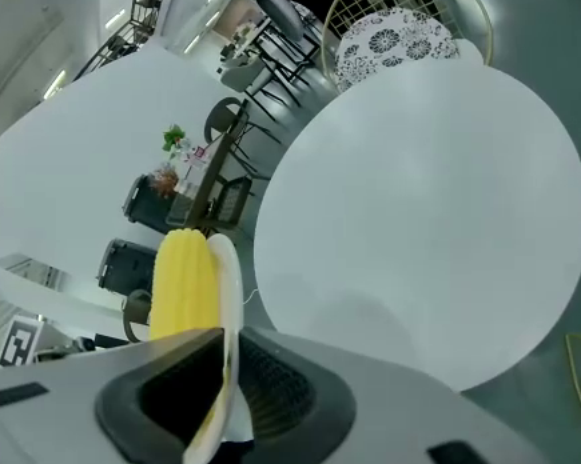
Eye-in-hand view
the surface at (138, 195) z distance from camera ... 1.76 metres
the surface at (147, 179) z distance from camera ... 1.85 metres
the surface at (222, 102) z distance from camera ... 1.81 metres
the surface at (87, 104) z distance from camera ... 1.64 metres
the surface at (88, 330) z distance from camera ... 1.32 metres
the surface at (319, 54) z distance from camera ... 2.10 metres
